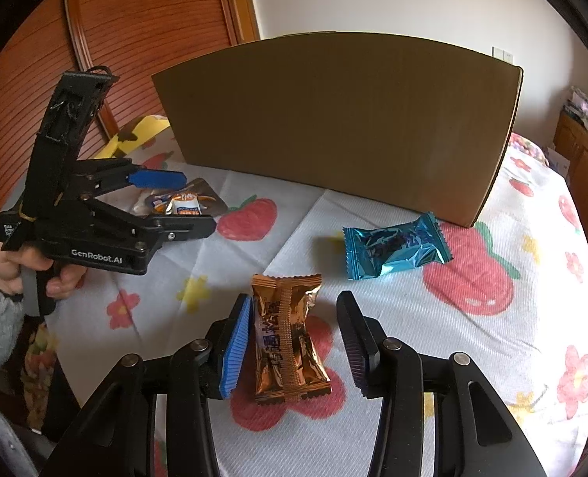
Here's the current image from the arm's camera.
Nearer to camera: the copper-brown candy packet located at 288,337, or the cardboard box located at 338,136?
It's the copper-brown candy packet.
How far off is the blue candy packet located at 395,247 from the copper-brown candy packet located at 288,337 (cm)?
7.8 cm or so.
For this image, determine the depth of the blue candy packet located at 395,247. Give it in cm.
Around 13.0 cm.
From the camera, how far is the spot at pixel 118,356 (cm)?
Somewhere near 11.2 cm.
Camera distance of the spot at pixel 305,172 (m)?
Looks like 0.188 m.
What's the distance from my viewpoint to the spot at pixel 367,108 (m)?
The camera is 0.122 m from the spot at pixel 367,108.
